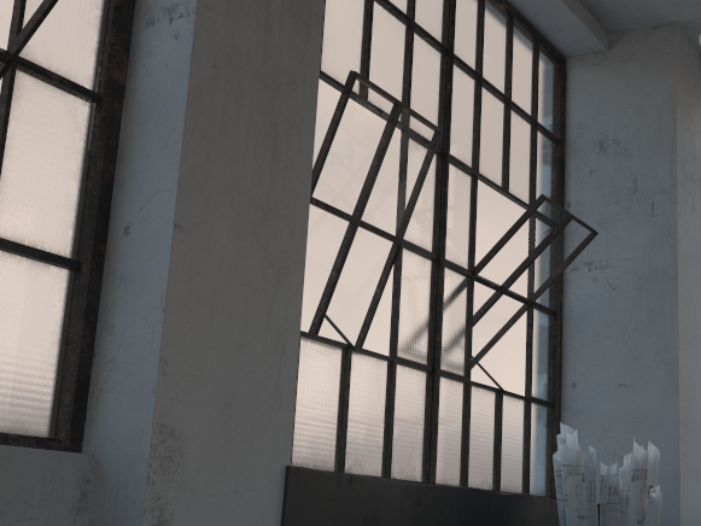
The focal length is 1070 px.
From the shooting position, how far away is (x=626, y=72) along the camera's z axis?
5.40 meters

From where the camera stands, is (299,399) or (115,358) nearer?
(115,358)

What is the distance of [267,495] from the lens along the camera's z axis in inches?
113

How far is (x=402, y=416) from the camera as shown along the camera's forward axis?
4.00 meters

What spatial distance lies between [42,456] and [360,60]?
6.64 ft

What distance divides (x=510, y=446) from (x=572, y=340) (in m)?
0.74

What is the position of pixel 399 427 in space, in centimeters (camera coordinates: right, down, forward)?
(18, 61, 398)

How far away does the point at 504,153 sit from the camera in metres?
4.95

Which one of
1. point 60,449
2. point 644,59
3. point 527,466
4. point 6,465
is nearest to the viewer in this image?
point 6,465

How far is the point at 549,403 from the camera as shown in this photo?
16.9 ft

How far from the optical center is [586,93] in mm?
5503

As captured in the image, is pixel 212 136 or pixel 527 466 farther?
pixel 527 466

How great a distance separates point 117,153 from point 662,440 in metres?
3.12

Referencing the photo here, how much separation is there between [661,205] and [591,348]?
0.76m

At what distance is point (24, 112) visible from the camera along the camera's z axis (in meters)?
2.60

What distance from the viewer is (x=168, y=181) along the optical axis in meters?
2.68

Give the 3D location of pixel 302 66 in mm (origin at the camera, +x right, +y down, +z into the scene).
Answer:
(-143, -581, 3159)

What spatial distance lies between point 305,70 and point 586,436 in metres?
2.69

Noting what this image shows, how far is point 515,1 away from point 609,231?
1206 mm

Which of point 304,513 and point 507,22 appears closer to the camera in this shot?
point 304,513

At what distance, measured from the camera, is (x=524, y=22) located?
5.17 m

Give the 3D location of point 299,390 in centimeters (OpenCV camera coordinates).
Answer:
(-16, 41, 347)

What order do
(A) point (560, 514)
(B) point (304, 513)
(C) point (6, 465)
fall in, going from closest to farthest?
(C) point (6, 465) → (B) point (304, 513) → (A) point (560, 514)
